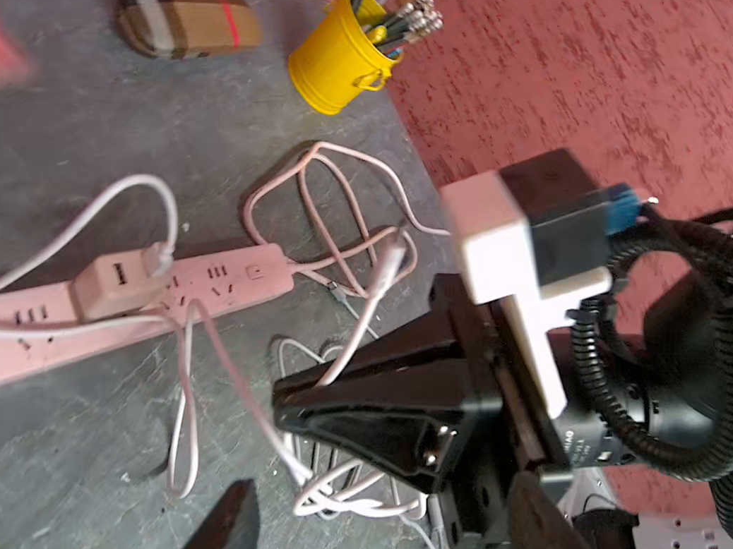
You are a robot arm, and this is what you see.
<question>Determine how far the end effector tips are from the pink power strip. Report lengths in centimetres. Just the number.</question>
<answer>31.8</answer>
